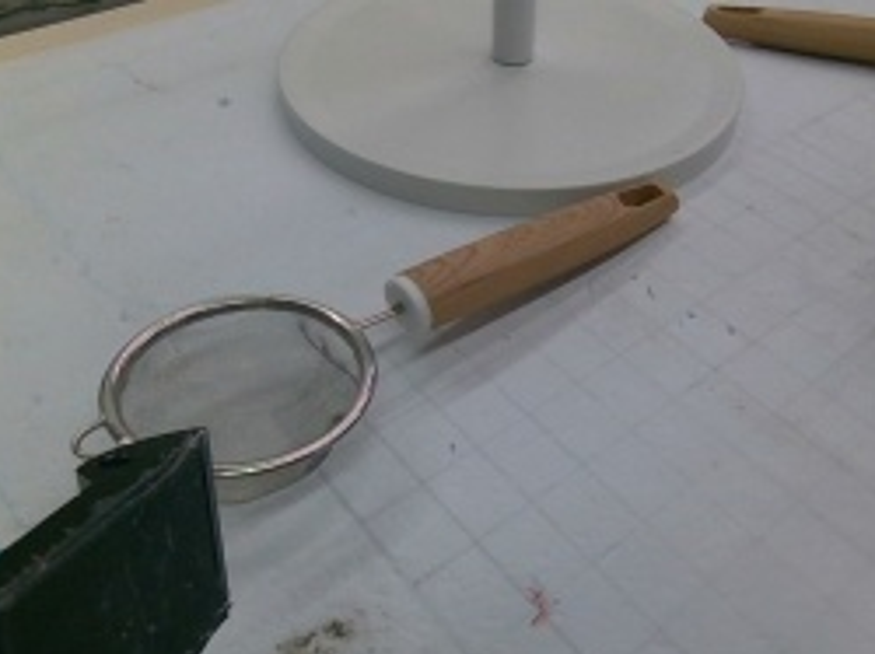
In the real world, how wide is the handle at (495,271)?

1.9cm

